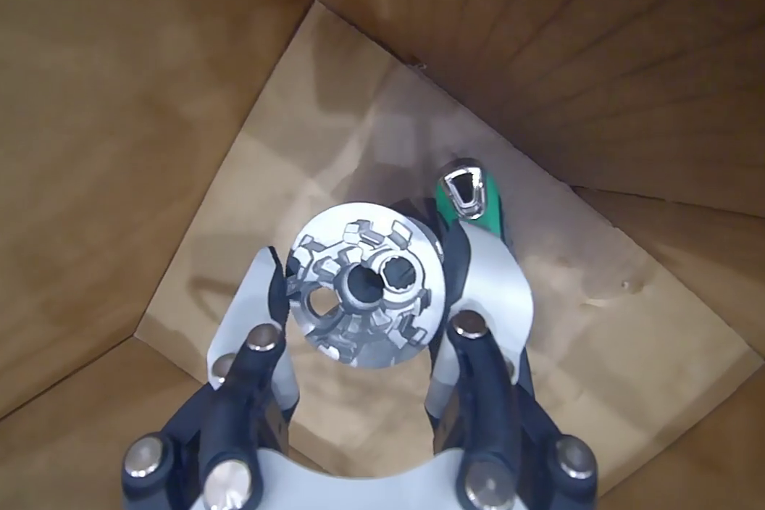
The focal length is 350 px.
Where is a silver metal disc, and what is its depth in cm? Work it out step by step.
Pixel: (365, 314)
Edges: (366, 202), (366, 367)
Span in the image = 367 − 202 = 165 px
Actual span ≈ 5.4 cm
Depth = focal length × actual span / span in the image = 350 × 5.4 / 165 = 11.5 cm
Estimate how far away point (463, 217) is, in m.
0.151
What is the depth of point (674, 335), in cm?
17.1
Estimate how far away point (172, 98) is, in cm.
11.7
